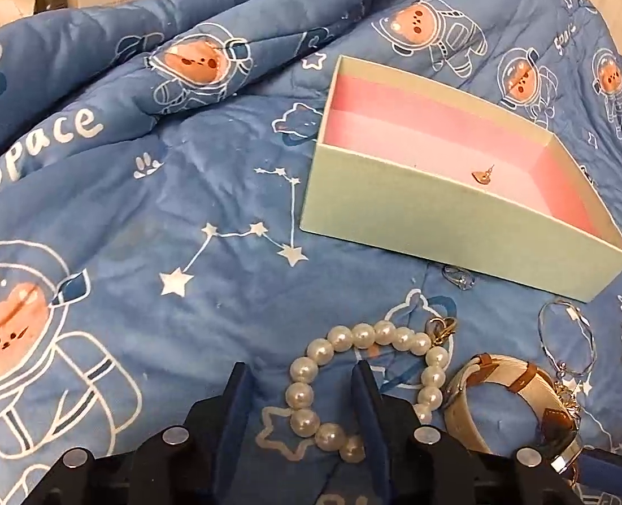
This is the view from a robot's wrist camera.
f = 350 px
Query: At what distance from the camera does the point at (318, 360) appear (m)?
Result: About 0.119 m.
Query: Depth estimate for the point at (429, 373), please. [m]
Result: About 0.123 m.
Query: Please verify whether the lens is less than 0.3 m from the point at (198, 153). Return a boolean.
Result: True
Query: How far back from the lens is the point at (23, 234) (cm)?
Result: About 10.8 cm.
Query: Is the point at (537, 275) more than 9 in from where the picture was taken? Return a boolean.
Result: False
